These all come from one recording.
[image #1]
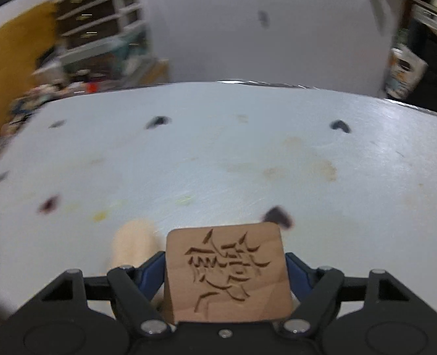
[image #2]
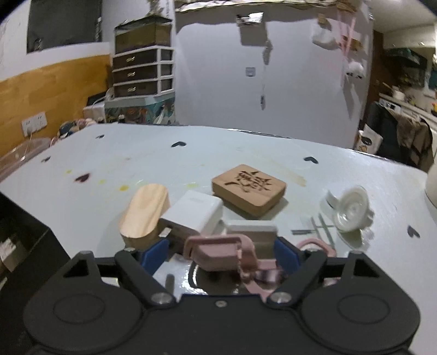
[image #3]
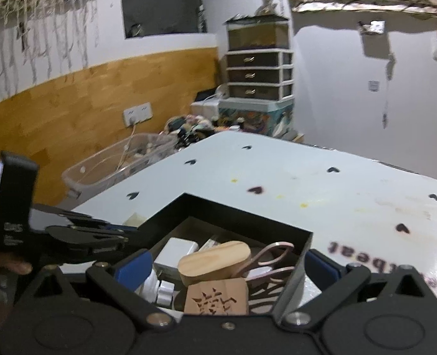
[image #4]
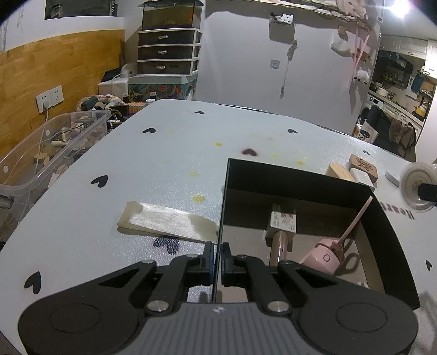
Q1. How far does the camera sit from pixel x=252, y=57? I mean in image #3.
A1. About 113 cm

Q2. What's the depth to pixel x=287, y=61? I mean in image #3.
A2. About 114 cm

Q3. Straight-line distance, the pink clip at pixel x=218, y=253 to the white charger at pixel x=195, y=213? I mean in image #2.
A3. About 6 cm

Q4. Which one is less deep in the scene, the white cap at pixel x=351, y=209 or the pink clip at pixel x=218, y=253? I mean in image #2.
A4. The pink clip

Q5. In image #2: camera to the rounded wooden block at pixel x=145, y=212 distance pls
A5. About 19 cm

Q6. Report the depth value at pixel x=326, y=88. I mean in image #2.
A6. About 90 cm

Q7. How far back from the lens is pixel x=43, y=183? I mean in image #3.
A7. About 87 cm

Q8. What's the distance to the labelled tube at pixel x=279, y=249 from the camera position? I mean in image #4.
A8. About 20 cm

